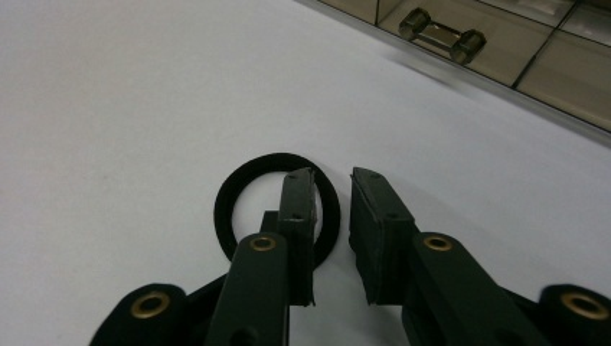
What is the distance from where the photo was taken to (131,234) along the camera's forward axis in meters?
0.121

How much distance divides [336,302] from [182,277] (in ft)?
0.180

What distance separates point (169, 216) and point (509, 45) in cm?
14.9

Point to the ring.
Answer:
(244, 195)

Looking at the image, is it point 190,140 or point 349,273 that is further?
point 190,140

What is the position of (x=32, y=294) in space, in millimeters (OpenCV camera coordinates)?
(-99, 44, 113)

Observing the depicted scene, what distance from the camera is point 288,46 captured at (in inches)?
6.39

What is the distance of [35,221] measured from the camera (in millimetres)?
128

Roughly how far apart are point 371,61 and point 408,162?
58 millimetres

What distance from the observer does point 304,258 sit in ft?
0.235

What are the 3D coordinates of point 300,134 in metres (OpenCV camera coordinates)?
(-0.002, -0.016, 0.135)

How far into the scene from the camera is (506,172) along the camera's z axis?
118mm

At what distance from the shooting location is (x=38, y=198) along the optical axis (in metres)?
0.133

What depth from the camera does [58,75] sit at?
0.558ft

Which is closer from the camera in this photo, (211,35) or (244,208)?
(244,208)

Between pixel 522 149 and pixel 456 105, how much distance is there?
1.21 inches

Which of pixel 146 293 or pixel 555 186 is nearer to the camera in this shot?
pixel 146 293

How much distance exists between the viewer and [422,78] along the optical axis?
14.4 centimetres
